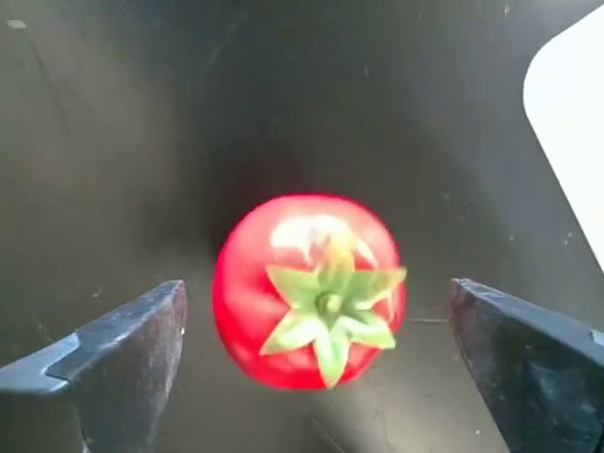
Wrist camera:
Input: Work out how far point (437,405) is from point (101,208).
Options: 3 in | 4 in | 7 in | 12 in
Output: 7 in
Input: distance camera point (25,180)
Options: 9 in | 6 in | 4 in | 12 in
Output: 6 in
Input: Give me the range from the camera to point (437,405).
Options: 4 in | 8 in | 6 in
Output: 8 in
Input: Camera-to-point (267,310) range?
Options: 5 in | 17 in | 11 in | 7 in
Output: 5 in
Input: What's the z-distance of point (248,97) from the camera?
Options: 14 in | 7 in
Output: 7 in
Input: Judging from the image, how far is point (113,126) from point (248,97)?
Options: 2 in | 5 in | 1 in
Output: 2 in
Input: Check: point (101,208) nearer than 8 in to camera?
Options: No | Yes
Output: Yes
